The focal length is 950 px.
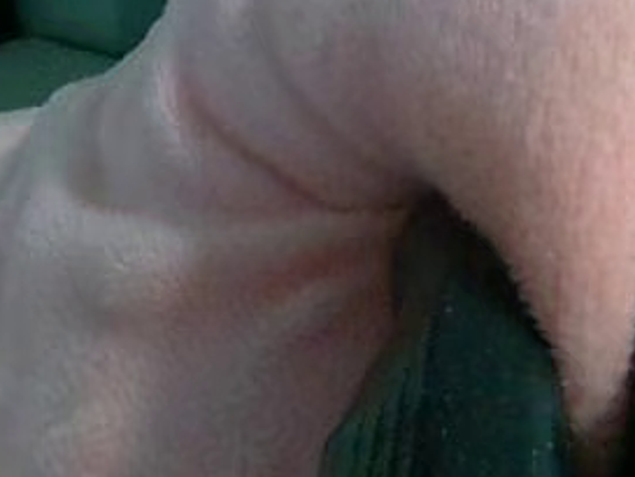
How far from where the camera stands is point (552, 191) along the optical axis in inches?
2.62

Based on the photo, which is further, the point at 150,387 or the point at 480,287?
the point at 150,387

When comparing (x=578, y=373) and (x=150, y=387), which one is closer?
(x=578, y=373)

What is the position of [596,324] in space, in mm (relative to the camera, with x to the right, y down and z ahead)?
(20, 6, 65)

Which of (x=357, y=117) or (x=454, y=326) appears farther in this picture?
(x=357, y=117)

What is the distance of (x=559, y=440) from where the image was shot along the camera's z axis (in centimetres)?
6.1

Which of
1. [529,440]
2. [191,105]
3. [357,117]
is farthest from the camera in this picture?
[191,105]

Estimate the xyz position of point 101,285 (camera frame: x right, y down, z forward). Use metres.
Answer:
(-0.024, 0.005, 0.111)

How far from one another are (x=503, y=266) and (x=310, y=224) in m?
0.035

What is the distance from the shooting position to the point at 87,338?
11.1 centimetres

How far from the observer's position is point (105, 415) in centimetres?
10.7

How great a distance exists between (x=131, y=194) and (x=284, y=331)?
25 mm

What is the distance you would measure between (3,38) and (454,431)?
0.733 m

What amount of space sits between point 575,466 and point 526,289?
1.3 centimetres

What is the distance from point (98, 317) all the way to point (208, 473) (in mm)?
22

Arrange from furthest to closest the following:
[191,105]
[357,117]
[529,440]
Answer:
[191,105]
[357,117]
[529,440]

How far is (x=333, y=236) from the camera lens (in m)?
0.102

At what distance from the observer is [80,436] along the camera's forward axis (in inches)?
4.20

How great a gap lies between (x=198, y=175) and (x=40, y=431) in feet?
0.105

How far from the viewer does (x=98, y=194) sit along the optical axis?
11.8 cm

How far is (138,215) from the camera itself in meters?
0.113

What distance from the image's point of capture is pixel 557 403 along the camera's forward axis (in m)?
0.063

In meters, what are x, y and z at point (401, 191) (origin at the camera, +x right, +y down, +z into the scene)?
(0.008, -0.005, 0.092)
